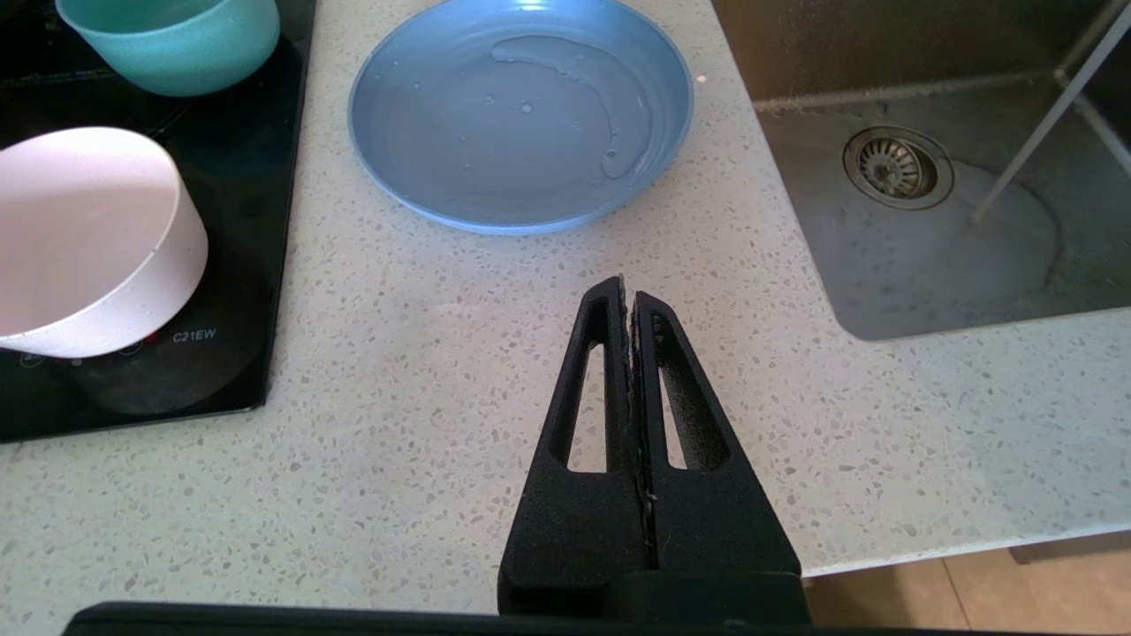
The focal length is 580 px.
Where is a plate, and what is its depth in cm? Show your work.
Pixel: (519, 115)
Edge pixels: (349, 117), (690, 117)
Span in the image = 690 - 349 = 341 px
Real span ≈ 20.2 cm
Depth = focal length * real span / span in the image = 580 * 20.2 / 341 = 34.4 cm
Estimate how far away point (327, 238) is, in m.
0.34
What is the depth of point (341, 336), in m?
0.31
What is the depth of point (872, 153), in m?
0.64
